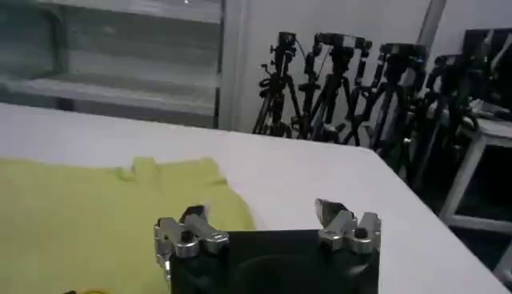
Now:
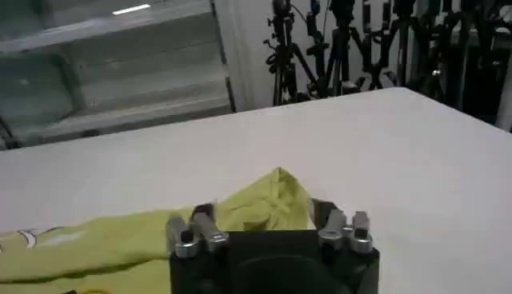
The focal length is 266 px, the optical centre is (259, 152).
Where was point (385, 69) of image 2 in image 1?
[365, 122]
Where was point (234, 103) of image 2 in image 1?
[217, 114]
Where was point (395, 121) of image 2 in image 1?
[355, 181]
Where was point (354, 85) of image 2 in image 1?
[335, 129]
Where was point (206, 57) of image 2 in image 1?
[204, 62]
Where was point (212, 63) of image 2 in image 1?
[207, 69]
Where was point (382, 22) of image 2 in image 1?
[373, 81]
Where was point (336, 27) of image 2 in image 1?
[331, 72]
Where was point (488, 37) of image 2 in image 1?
[456, 122]
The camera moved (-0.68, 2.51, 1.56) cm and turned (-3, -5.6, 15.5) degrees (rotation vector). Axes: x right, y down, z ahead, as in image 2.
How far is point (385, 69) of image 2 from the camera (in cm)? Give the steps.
In image 1: (365, 122)
Lens distortion: small
Corrected for the turn = (365, 122) rotated by (3, 5.6, -15.5) degrees = (383, 74)
Shift in y = 74 - 69 = 5 px, too small to triangulate
Estimated depth: about 134.6 cm
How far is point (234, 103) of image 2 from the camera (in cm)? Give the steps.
In image 1: (217, 114)
Lens distortion: small
Corrected for the turn = (217, 114) rotated by (3, 5.6, -15.5) degrees = (232, 110)
Shift in y = 110 - 103 = 7 px, too small to triangulate
Estimated depth: about 100.9 cm
